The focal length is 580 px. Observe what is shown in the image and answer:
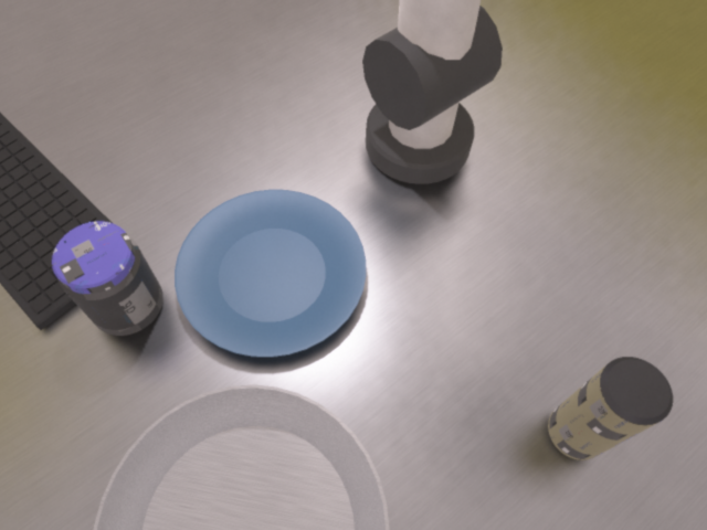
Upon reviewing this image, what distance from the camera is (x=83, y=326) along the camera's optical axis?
597 mm

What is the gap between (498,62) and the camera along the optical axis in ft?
2.007

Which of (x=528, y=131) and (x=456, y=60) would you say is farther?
(x=528, y=131)

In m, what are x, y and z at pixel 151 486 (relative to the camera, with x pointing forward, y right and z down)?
(0.511, -0.181, 0.198)

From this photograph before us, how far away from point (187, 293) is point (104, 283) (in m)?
0.108

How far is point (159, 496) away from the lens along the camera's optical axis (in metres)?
0.513

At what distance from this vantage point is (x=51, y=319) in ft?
1.945

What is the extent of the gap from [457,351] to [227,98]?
0.448 m

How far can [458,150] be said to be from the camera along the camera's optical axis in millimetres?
680

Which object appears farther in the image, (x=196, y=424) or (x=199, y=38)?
(x=199, y=38)

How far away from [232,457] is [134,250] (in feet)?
0.701

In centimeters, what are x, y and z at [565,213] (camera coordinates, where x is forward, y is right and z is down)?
(68.2, 24.6, -6.0)

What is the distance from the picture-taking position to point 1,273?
610 millimetres

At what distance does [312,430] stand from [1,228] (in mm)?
420

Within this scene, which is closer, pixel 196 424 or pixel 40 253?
pixel 196 424

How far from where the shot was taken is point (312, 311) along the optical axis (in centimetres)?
60.4

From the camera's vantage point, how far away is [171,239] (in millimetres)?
653
